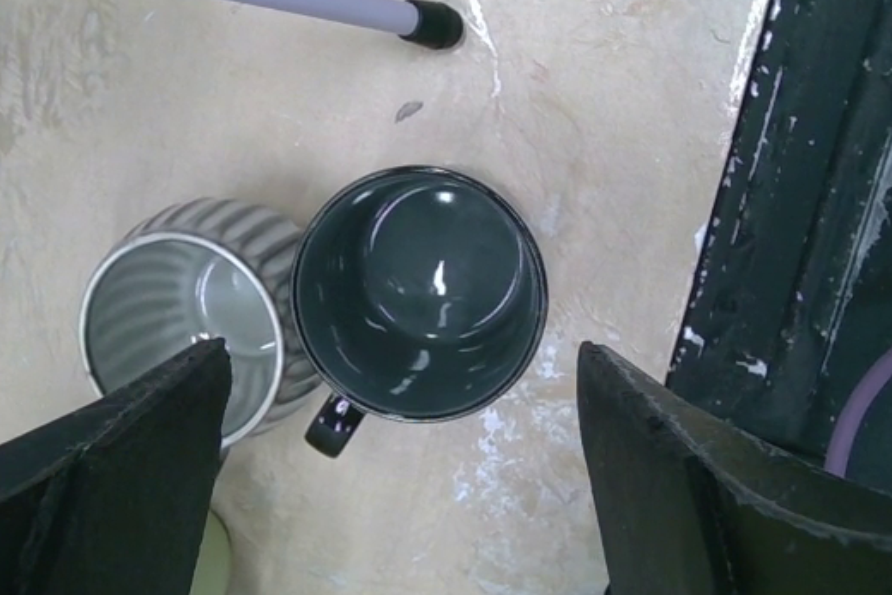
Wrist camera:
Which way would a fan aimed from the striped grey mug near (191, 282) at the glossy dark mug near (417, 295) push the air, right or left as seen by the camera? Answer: right
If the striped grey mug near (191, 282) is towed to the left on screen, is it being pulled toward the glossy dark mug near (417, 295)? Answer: no
